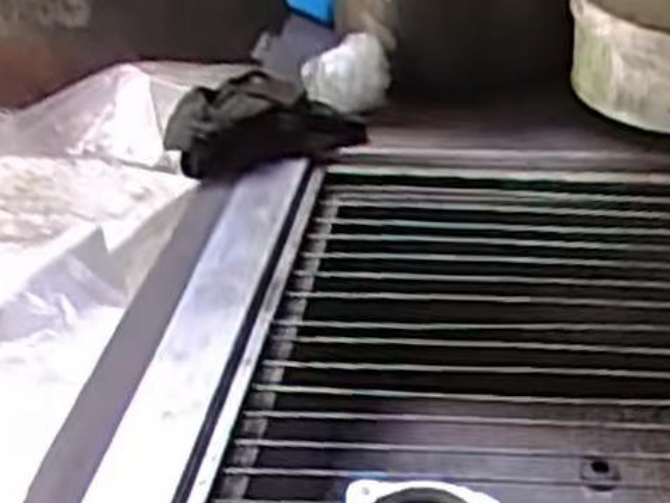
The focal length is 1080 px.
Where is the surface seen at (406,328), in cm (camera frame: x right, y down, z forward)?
(5.0, 5.3, 75.2)

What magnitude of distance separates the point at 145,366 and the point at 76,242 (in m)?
0.429

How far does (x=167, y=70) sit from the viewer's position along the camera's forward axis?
1.523 m

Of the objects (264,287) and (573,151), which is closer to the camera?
(264,287)

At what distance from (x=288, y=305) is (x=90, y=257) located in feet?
1.294

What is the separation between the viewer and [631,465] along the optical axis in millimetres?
623

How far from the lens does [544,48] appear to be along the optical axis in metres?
1.021

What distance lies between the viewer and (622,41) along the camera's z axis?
2.864 feet

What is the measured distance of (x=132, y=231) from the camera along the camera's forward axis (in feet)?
4.001

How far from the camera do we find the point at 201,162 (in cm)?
95.1

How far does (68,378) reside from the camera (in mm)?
1029

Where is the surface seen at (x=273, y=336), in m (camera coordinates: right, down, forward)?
(-0.041, 0.059, 0.750)

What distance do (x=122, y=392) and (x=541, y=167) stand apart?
16.31 inches

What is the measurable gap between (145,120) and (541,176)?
0.683 metres

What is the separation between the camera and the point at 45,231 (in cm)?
116.8

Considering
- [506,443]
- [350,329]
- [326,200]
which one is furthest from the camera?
[326,200]

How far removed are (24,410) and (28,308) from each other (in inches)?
3.98

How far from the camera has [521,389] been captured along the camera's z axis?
2.247ft

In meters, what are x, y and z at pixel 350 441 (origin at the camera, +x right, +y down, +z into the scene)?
(0.010, 0.117, 0.660)

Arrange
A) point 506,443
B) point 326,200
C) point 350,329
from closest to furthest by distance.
point 506,443
point 350,329
point 326,200

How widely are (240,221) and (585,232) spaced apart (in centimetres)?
27.1

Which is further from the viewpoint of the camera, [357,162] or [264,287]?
[357,162]

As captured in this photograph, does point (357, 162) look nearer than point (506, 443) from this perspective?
No
